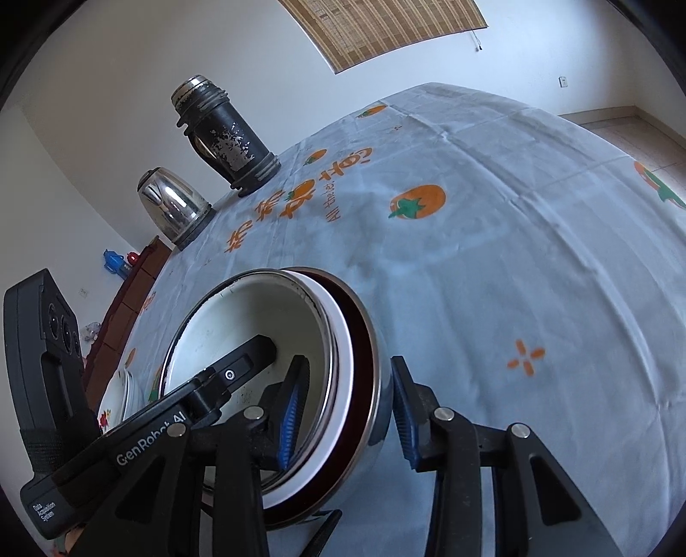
**Question:** in the picture how much farther away the desk at x=536, y=240 is than pixel x=342, y=422
[cm]
**Answer:** The desk at x=536, y=240 sits 5.8 centimeters further back.

**Question:** So how far away from us is pixel x=427, y=85 in this picture? [cm]
**Answer:** It's about 52.6 centimeters away.

**Question:** Would pixel x=288, y=479 be more than 12 centimeters from the camera in this shot? Answer yes or no.
**Answer:** No.

**Question:** Is pixel x=543, y=327 more remote from the camera than pixel x=253, y=447? Answer yes or no.
**Answer:** Yes.

**Question:** In terms of depth, which comes first from the camera: pixel x=201, y=103 or pixel x=457, y=272?
**Answer:** Looks like pixel x=457, y=272.

